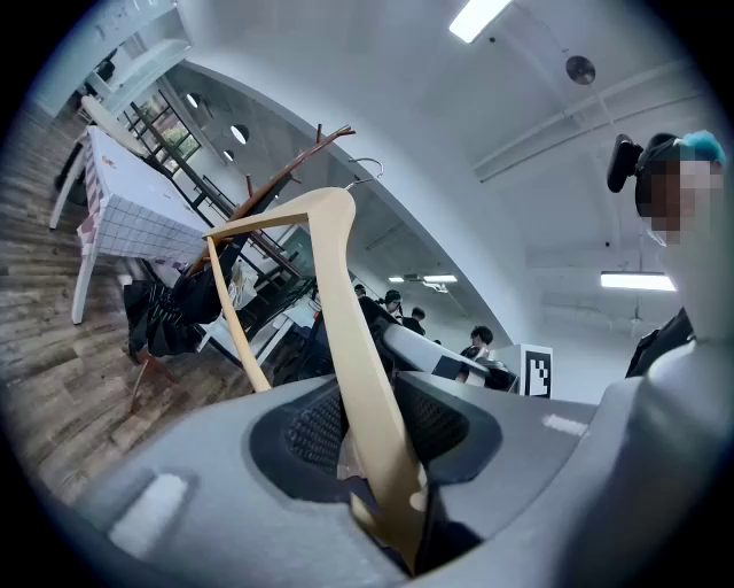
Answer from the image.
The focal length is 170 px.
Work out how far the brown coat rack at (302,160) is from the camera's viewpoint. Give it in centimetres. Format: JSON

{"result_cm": 62}

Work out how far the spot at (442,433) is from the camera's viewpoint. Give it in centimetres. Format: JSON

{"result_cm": 6}

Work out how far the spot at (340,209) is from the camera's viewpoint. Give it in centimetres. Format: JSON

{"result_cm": 15}

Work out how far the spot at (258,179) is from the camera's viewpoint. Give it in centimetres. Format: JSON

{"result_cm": 481}

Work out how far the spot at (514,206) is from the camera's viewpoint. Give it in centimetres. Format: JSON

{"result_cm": 182}

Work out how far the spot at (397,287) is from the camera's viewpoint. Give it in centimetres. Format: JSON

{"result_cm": 589}

